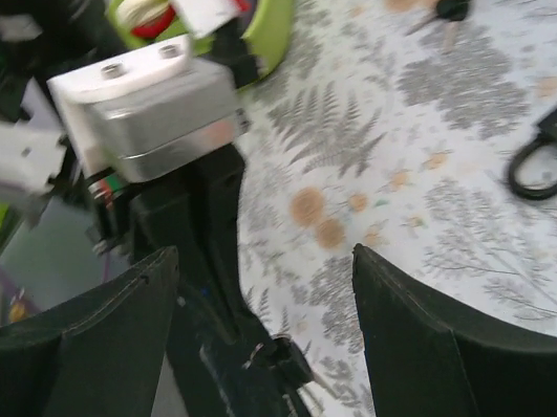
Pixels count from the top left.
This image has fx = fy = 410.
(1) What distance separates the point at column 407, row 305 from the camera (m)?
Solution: ~0.091 meters
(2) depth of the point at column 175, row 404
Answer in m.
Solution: ~0.457 meters
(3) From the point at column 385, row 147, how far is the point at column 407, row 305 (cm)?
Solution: ~31.2 centimeters
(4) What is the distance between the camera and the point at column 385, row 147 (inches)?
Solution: ~15.1 inches
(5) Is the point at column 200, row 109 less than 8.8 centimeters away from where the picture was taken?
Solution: no
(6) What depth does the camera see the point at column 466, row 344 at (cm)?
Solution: ~6.4 centimeters
